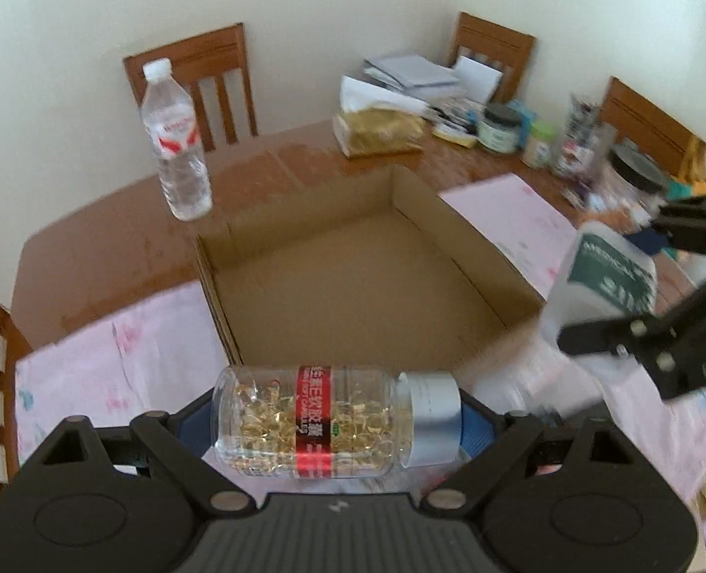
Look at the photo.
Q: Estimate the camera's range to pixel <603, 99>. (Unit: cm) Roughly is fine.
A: 89 cm.
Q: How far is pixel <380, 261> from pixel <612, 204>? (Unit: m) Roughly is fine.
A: 0.36 m.
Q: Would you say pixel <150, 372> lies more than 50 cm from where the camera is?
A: Nope.
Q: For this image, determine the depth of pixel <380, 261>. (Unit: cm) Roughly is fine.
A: 41 cm.
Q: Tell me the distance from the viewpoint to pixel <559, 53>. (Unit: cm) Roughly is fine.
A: 95 cm.
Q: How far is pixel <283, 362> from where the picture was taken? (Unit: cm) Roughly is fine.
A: 32 cm.
